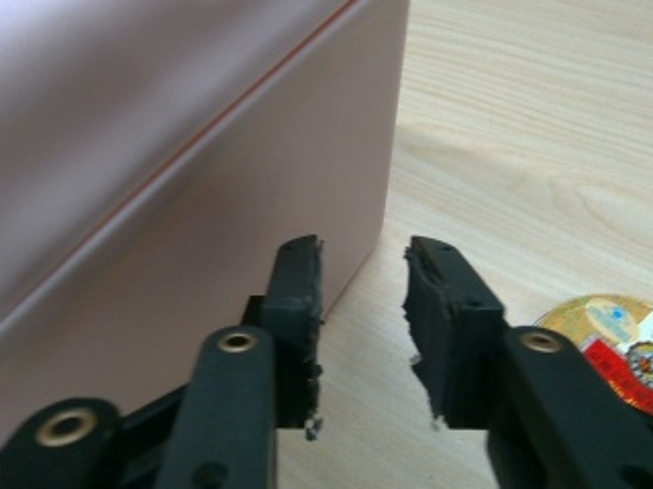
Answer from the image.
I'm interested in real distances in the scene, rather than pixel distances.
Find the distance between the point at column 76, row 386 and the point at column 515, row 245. ~188 millimeters
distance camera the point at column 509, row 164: ~237 millimeters
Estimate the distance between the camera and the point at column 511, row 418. ~67 millimeters
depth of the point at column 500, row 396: ~71 millimeters
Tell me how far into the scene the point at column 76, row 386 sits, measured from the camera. ~73 millimeters
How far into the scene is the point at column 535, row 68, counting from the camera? ~283 millimeters
